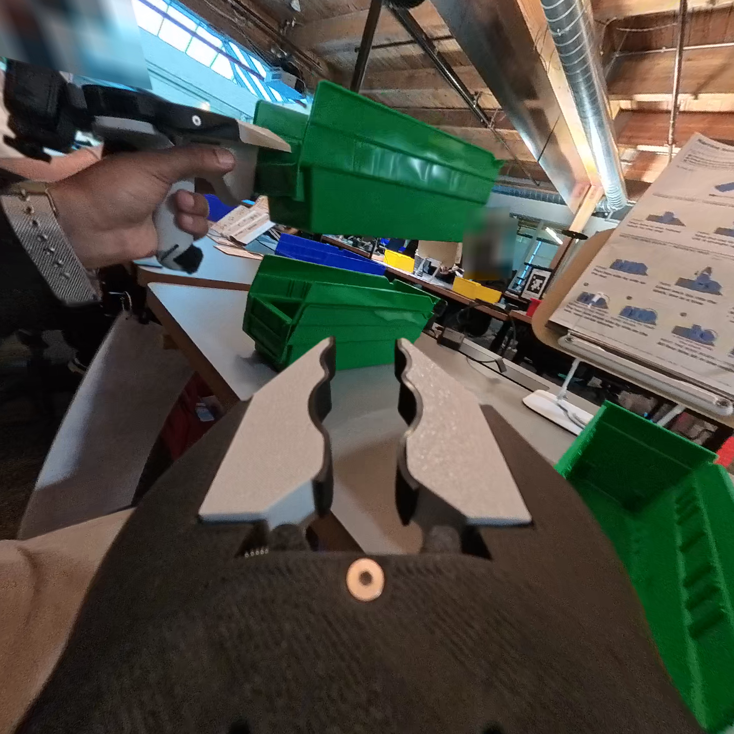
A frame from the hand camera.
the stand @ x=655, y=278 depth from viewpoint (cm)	47.9
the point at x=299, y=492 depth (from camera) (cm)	6.8
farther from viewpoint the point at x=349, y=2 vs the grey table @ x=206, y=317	point at x=349, y=2
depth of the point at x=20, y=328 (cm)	27.6
